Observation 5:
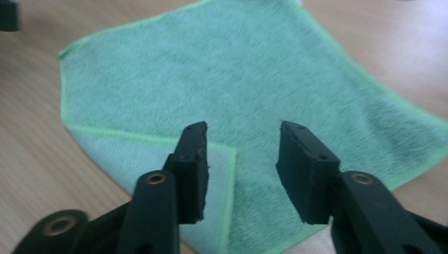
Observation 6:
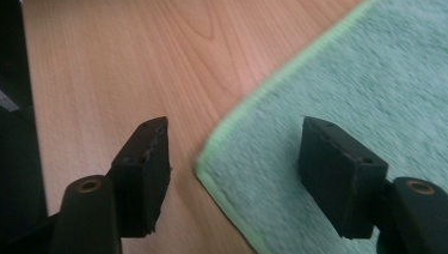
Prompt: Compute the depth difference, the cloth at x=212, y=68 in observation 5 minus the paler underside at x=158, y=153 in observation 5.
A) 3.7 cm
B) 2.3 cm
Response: A)

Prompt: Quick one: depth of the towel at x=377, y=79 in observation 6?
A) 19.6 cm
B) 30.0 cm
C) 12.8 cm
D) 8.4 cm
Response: C)

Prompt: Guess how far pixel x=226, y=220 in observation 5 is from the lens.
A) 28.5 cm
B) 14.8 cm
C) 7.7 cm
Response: B)

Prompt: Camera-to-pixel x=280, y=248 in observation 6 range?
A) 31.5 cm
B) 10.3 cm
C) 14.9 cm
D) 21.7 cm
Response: B)

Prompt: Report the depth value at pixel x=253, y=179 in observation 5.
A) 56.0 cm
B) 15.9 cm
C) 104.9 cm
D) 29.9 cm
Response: B)

